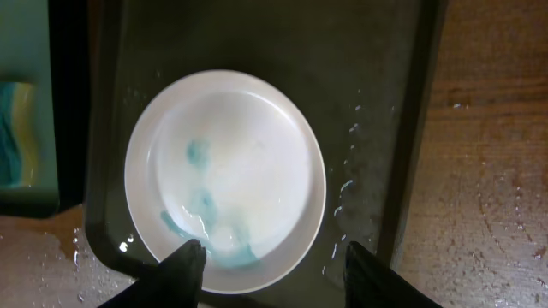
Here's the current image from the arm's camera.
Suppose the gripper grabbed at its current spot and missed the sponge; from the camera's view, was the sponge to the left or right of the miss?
Left
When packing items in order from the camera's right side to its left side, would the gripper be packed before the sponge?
Yes
